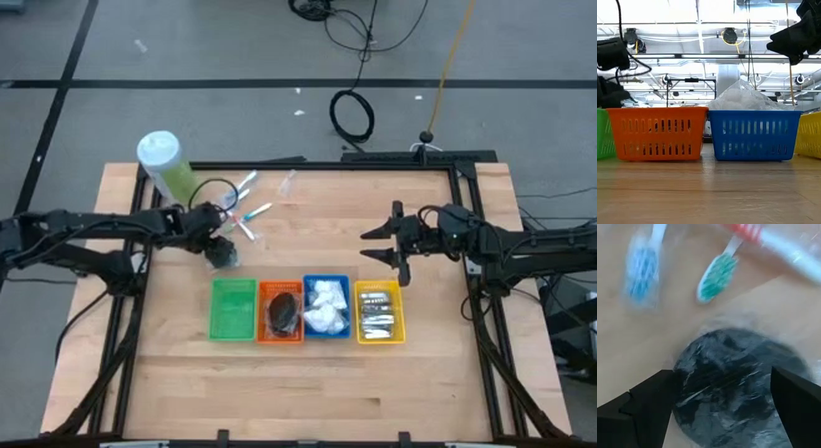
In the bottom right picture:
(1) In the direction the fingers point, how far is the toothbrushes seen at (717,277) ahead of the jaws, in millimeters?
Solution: 32
